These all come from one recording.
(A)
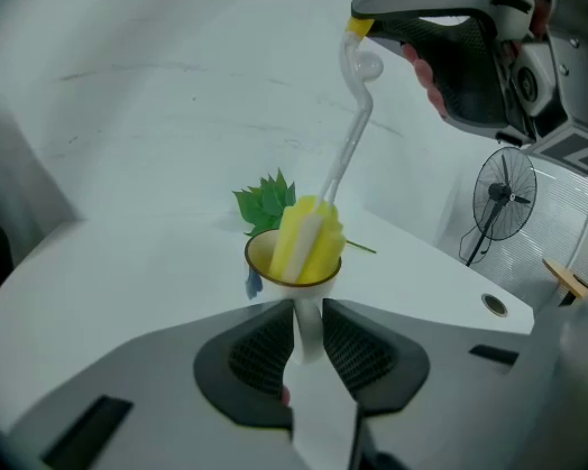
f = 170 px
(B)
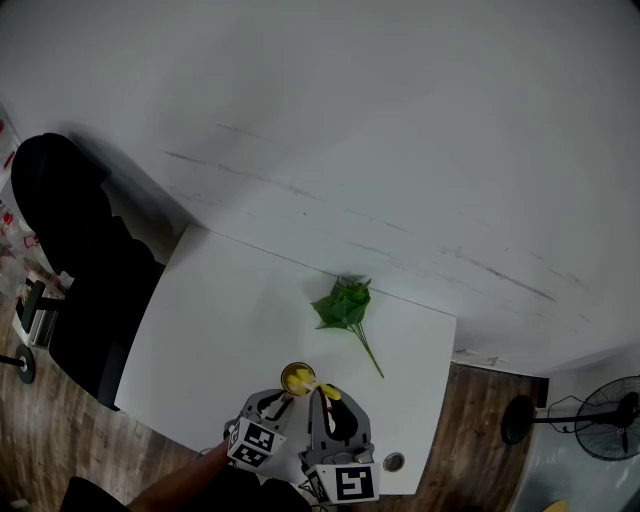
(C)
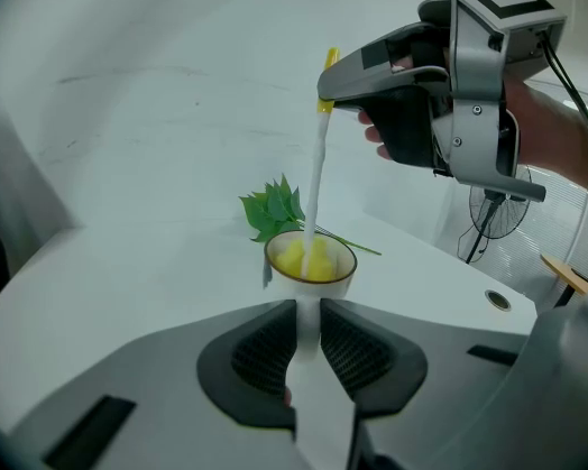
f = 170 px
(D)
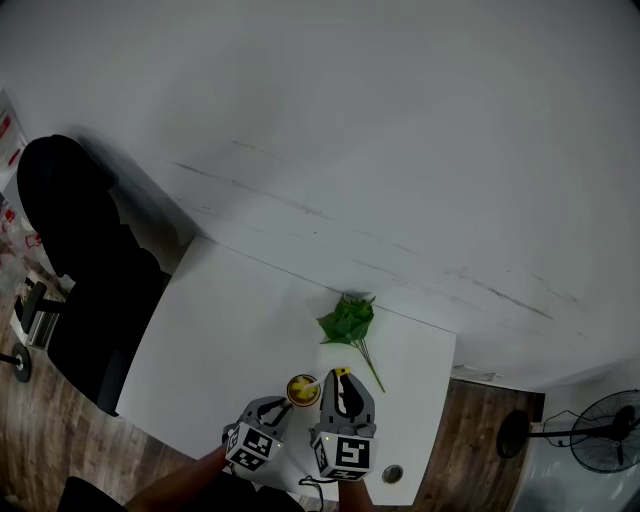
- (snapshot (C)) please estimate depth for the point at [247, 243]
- 34.7 cm
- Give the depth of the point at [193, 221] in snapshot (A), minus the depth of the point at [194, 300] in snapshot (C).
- 15.4 cm
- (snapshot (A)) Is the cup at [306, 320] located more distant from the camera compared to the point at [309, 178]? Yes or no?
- no
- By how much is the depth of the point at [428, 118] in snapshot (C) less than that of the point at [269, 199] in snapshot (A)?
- 24.4 cm
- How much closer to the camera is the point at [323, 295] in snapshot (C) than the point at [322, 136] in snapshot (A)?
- 29.8 cm
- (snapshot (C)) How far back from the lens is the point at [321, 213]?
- 53.3 cm
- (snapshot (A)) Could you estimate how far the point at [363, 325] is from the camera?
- 7.4 cm
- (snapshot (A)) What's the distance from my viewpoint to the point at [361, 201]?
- 59.7 cm
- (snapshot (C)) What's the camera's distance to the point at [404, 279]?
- 29.6 cm
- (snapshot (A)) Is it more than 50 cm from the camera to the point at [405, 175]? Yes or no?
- yes
